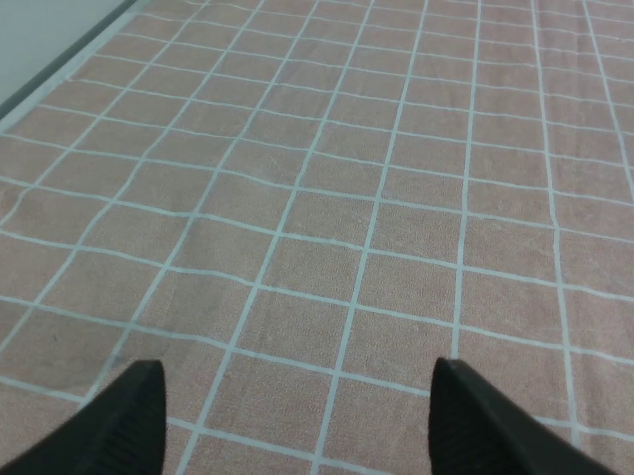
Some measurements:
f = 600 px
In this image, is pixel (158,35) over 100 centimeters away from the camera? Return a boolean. false
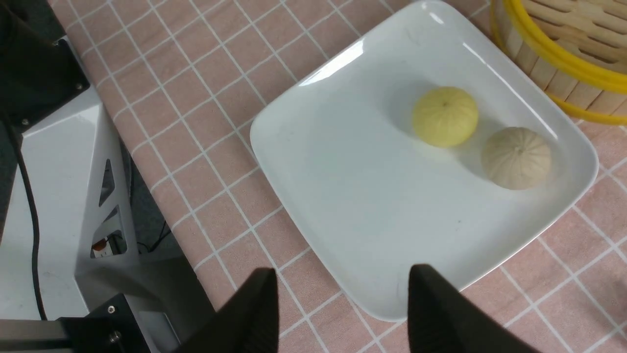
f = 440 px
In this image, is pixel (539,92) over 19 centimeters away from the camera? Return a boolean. true
